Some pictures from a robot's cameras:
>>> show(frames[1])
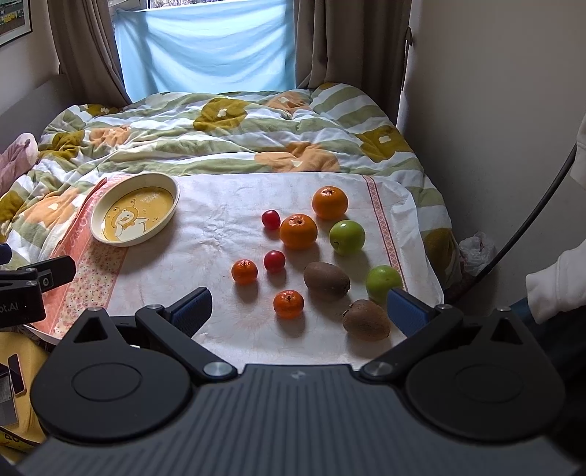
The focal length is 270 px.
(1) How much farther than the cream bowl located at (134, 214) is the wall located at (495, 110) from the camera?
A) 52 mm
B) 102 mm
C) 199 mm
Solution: C
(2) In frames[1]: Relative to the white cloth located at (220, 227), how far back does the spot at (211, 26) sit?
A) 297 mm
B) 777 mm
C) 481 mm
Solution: B
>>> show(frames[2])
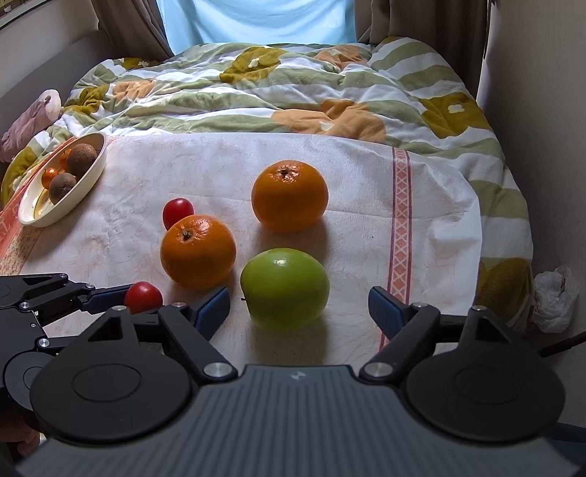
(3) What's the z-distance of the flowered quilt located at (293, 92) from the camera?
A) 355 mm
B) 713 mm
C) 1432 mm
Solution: B
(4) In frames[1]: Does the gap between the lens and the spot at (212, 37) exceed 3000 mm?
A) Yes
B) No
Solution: B
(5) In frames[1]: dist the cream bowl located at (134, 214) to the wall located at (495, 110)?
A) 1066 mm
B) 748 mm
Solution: A
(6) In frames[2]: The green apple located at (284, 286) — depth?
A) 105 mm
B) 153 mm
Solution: B
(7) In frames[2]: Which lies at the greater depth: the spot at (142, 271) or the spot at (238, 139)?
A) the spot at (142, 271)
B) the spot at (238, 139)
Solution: B
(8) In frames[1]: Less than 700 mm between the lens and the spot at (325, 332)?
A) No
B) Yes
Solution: B
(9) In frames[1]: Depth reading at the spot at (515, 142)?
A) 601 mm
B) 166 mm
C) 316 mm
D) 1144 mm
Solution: A
